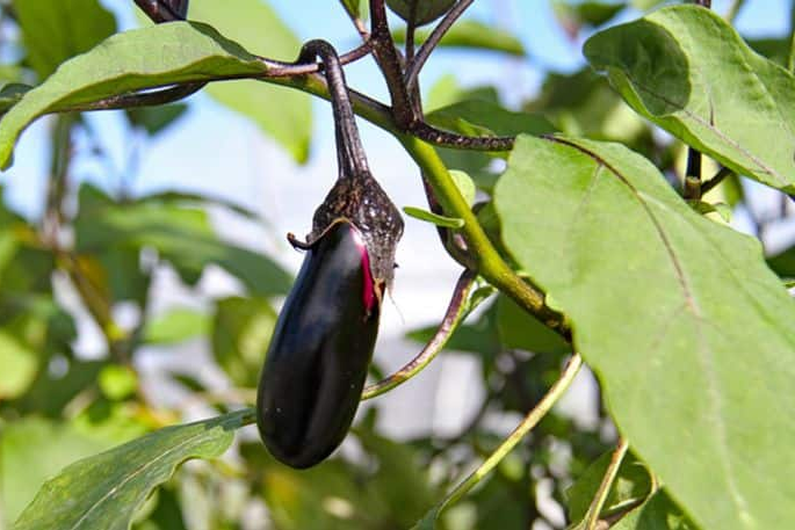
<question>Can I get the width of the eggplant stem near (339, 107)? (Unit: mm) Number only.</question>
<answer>8</answer>
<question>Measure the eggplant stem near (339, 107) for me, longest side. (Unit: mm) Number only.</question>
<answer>60</answer>
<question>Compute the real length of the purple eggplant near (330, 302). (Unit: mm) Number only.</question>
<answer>180</answer>
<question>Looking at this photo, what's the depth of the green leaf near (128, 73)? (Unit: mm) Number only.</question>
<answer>773</answer>
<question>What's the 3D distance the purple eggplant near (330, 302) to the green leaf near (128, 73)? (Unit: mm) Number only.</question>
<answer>133</answer>
